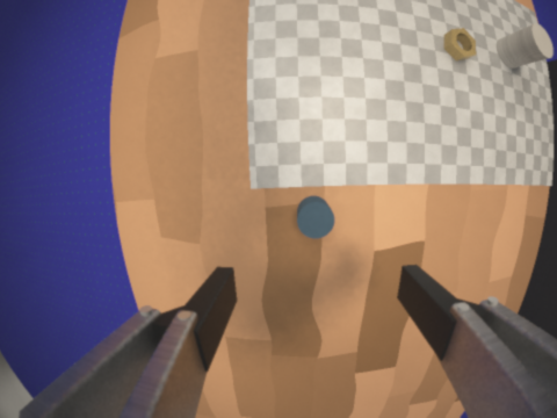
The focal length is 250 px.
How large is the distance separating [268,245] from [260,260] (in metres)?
0.018

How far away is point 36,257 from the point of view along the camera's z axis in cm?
101.2

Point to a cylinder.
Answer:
(315, 217)

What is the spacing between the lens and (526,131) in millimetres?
188

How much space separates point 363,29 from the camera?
18.6 cm

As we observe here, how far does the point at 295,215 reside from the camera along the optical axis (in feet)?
0.758

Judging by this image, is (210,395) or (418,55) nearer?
(418,55)

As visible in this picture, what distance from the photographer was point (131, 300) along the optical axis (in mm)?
989

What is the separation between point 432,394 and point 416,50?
502 millimetres

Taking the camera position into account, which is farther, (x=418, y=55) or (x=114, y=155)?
(x=114, y=155)

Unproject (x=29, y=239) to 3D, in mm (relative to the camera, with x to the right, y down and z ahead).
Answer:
(-1530, 181, 992)

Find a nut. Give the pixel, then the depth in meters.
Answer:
[463,41], 0.170 meters

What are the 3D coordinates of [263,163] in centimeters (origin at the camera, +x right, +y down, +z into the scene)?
(-1.3, -4.1, 22.2)

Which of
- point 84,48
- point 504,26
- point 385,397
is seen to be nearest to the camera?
point 504,26

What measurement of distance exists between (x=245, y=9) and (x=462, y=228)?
32.2 centimetres

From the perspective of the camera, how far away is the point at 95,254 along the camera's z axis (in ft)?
3.128

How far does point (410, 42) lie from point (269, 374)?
41.8cm

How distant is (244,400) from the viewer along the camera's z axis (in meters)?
0.298

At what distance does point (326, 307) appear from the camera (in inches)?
9.88
